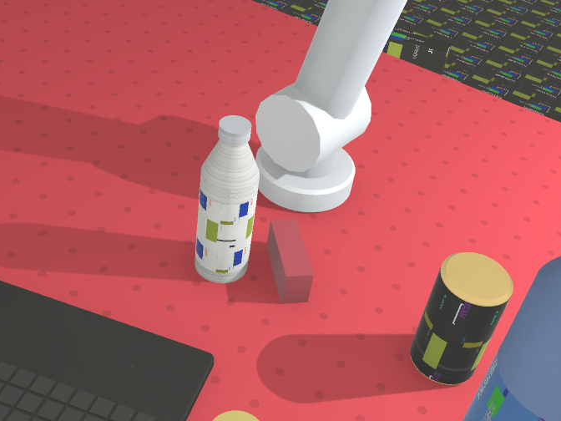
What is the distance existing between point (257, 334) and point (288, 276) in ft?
0.21

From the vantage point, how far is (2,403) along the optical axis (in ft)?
1.98

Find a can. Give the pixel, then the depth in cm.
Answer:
(460, 317), 62.7 cm

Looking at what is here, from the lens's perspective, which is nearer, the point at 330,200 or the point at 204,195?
the point at 204,195

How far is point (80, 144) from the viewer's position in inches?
35.70

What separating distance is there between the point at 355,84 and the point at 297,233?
0.17 metres

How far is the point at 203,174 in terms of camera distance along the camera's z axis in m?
0.68

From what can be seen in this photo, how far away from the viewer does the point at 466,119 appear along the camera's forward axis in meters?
1.07

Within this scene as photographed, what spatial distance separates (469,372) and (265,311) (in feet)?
0.69

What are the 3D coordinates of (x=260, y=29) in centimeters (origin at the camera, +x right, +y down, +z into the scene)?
(-3.3, -30.6, 120.9)

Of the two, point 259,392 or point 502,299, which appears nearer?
point 502,299

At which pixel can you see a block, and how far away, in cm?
[289, 261], 73.4 cm

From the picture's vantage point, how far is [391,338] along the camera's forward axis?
72.6cm

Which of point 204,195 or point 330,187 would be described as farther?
point 330,187

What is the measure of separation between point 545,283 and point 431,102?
2.209 ft

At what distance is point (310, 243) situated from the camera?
82.0 centimetres

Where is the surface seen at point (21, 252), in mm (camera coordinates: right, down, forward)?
(-272, 44, 753)

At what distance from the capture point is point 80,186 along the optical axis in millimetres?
845

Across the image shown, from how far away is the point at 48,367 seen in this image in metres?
0.64

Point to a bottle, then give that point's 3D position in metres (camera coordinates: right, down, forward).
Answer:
(227,204), at (-0.051, -0.006, 0.685)
